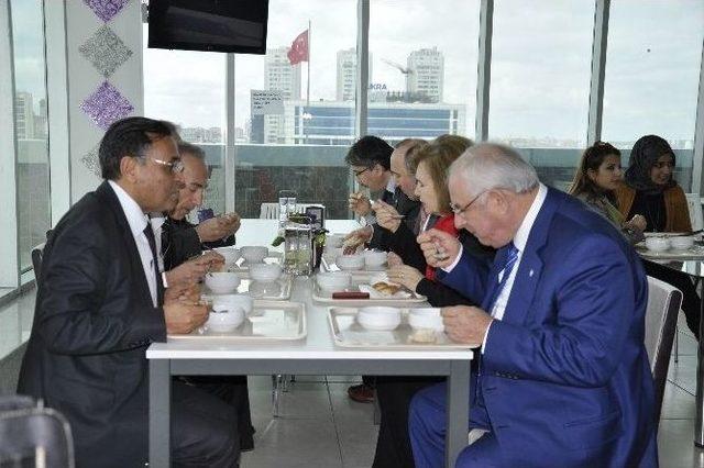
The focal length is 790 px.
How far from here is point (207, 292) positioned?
8.57ft

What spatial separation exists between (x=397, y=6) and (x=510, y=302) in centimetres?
508

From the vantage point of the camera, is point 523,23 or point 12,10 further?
point 523,23

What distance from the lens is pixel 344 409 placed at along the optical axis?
12.2 feet

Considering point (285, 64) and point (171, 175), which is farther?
point (285, 64)

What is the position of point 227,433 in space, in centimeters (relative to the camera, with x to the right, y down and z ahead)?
(-35, 56, 224)

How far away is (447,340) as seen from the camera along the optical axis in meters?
1.99

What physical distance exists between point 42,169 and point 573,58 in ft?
14.8

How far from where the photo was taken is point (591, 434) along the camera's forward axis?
6.11ft

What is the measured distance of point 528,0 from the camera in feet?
22.3

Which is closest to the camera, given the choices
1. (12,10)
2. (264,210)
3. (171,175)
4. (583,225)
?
(583,225)

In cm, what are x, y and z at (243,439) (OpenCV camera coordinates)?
(-43, 83, 317)

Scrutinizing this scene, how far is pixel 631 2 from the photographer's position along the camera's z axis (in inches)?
275

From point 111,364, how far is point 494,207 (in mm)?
1055

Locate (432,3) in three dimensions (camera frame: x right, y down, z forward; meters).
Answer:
(0.68, -1.93, 6.61)

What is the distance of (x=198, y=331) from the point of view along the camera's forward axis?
79.0 inches

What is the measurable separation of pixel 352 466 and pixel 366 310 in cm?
114

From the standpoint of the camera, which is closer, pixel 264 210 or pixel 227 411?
pixel 227 411

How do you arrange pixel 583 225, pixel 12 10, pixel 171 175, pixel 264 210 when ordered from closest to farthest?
pixel 583 225
pixel 171 175
pixel 12 10
pixel 264 210

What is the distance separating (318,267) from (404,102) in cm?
384

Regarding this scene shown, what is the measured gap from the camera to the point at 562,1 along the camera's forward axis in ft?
22.5

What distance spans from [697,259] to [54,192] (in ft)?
15.1

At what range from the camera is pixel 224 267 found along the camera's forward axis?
121 inches
